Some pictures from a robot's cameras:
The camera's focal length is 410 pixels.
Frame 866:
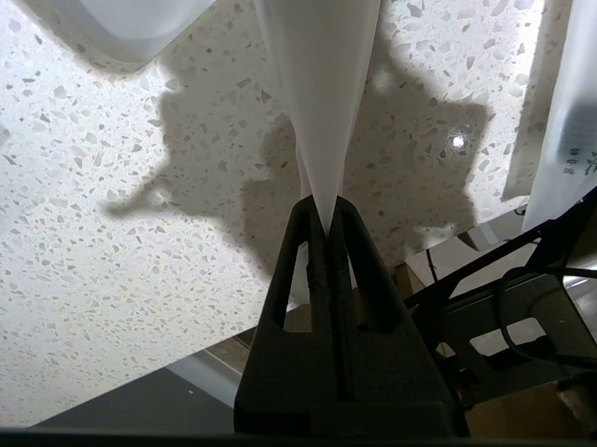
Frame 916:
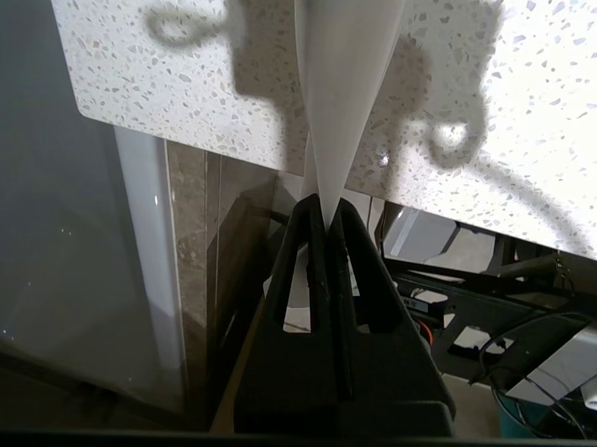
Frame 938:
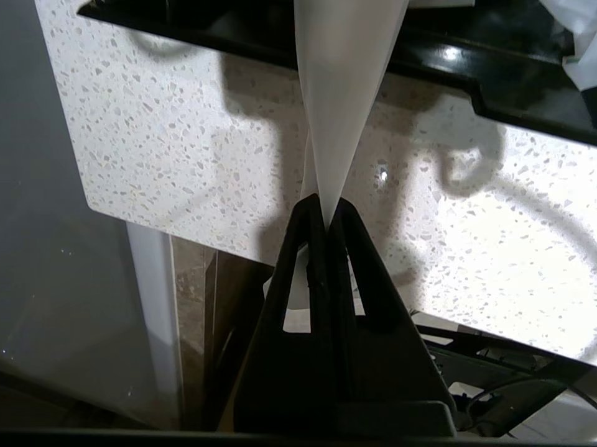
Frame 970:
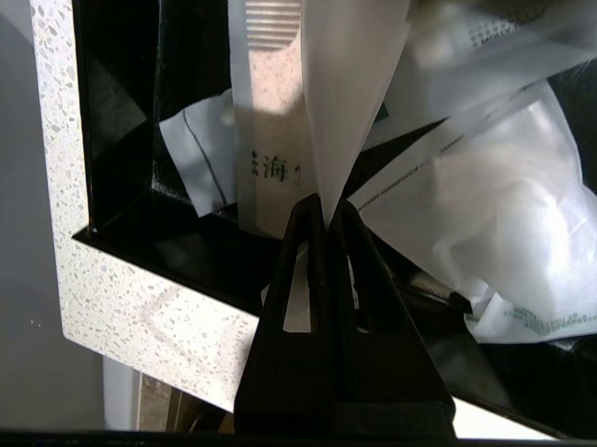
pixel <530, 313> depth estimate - 13 centimeters
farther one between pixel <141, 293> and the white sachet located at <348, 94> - pixel <141, 293>
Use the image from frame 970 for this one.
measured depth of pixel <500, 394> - 14 centimeters
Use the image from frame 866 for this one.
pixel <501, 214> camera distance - 17 centimeters
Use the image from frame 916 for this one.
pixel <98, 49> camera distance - 22 centimeters
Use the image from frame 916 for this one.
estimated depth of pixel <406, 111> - 21 centimeters
